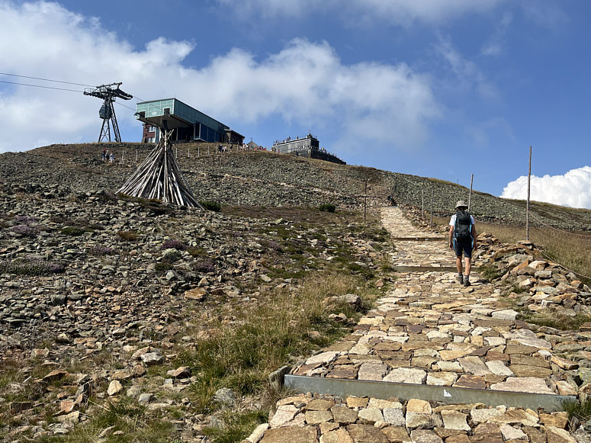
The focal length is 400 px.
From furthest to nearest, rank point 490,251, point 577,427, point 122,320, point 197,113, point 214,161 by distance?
point 197,113 → point 214,161 → point 490,251 → point 122,320 → point 577,427

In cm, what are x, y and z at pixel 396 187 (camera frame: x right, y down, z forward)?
(1386, -459, 5502)

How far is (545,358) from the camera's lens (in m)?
5.07

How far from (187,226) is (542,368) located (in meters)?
12.7

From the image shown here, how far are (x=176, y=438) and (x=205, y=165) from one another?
170 ft

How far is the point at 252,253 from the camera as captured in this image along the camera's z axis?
1316 cm

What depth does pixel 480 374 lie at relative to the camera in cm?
470

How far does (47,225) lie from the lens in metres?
12.8

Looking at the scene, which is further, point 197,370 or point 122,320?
point 122,320

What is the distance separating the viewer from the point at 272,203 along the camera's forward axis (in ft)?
114

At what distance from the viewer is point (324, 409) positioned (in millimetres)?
4310

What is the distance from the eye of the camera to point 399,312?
7812 mm

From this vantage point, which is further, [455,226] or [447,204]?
[447,204]

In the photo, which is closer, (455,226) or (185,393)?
(185,393)

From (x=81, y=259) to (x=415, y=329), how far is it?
8.54 meters

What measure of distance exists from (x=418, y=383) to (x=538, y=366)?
1584 millimetres

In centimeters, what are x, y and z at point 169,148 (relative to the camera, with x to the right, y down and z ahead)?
(-716, -416, 2265)

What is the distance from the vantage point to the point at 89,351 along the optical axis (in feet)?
21.4

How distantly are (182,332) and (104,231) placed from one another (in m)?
7.40

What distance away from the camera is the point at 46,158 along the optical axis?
1984 inches

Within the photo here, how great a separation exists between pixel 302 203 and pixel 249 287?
89.8ft

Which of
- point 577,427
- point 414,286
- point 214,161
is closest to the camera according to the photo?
point 577,427

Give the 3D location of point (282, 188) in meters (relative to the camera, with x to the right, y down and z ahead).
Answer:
(-1.43, -3.57, 43.61)
